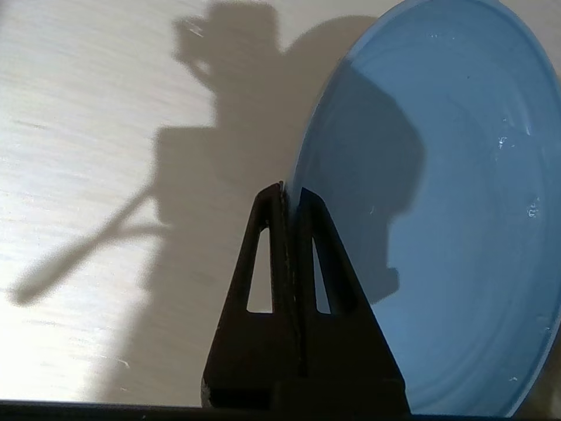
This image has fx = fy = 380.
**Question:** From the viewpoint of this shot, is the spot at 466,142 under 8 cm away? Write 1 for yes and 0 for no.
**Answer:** 0

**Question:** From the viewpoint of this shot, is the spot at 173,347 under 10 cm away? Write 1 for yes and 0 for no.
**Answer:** 0

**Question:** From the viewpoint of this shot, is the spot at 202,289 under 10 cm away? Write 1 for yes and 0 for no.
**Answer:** 0

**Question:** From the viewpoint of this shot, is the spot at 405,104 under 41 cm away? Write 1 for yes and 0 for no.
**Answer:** 1

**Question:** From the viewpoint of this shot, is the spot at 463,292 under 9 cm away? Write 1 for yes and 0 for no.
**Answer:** 0

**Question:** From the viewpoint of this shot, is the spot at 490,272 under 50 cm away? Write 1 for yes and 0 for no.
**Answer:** 1

